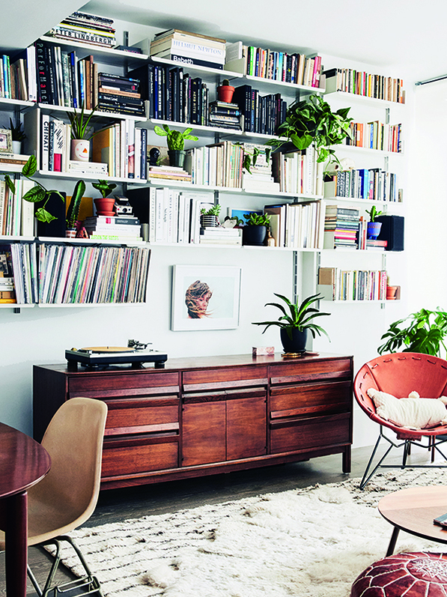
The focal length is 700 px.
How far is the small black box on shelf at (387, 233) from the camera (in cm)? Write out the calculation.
Opposite edges: (389, 215), (389, 250)
Physical size ≈ 28.5 cm
Size in pixels = 250 - 215 = 35 px
Depth = focal length * physical size / size in pixels = 700 * 28.5 / 35 = 570.0 cm
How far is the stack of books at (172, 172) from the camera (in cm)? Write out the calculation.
Opposite edges: (148, 172), (191, 175)
Physical size ≈ 27.5 cm
Size in pixels = sqrt((191 - 148)^2 + (175 - 172)^2) = 43 px
Depth = focal length * physical size / size in pixels = 700 * 27.5 / 43 = 447.7 cm
